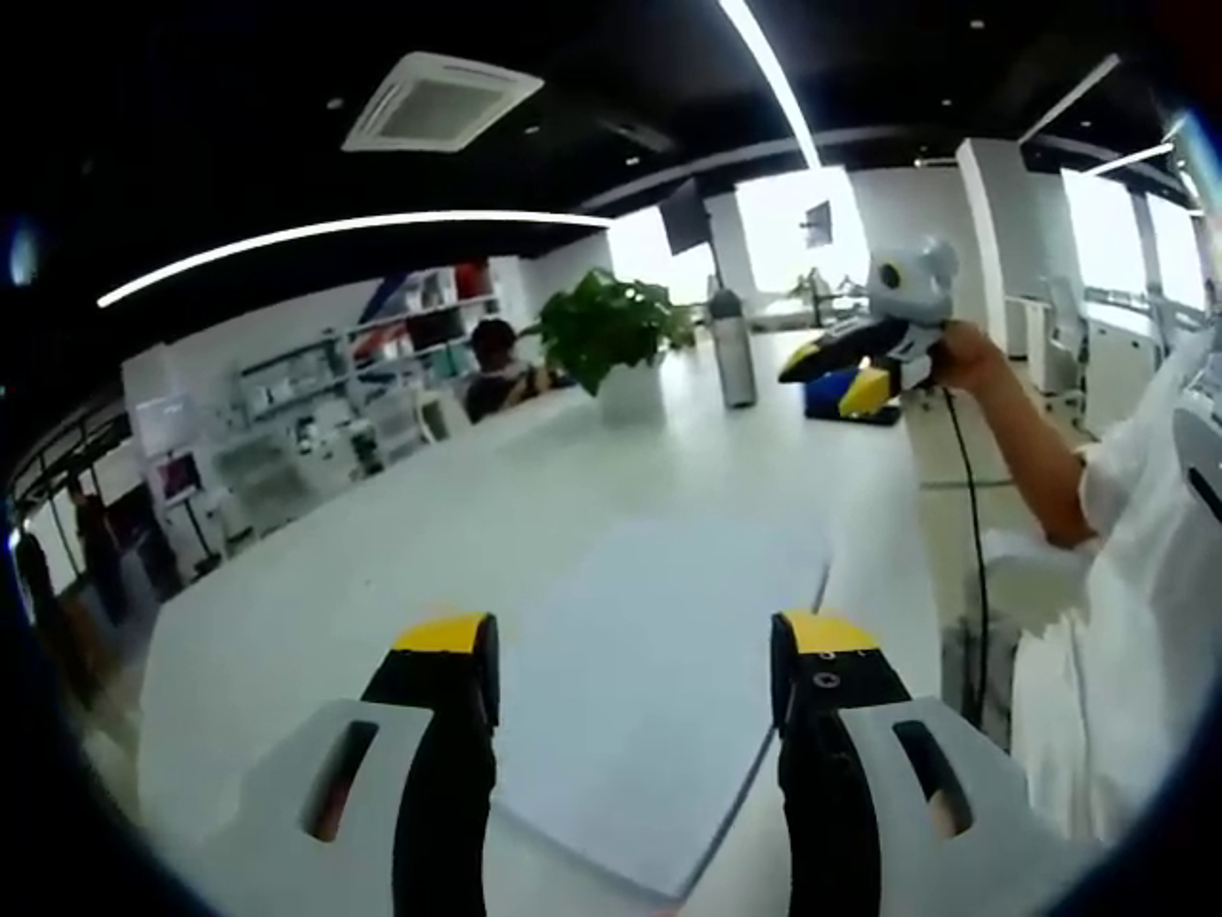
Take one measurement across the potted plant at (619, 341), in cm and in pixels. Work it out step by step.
Actual span ~ 26.0 cm
Edges: (578, 383), (667, 294)
Apparent span = sqrt((667 - 578)**2 + (383 - 294)**2) = 126 px
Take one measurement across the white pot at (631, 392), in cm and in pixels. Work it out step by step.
Actual span ~ 14.0 cm
Edges: (598, 398), (662, 389)
Apparent span = sqrt((662 - 598)**2 + (398 - 389)**2) = 65 px
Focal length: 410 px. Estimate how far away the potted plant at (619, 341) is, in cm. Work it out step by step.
Depth = focal length * actual span / apparent span = 410 * 26.0 / 126 = 84.6 cm
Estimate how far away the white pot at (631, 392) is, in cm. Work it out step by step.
Depth = focal length * actual span / apparent span = 410 * 14.0 / 65 = 88.3 cm
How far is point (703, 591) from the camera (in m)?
0.325
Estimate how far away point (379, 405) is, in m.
2.535
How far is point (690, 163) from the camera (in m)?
4.312
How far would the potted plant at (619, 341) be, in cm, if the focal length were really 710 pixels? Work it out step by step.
Depth = focal length * actual span / apparent span = 710 * 26.0 / 126 = 146.5 cm
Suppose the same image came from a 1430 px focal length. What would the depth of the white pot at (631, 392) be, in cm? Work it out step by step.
Depth = focal length * actual span / apparent span = 1430 * 14.0 / 65 = 308.0 cm
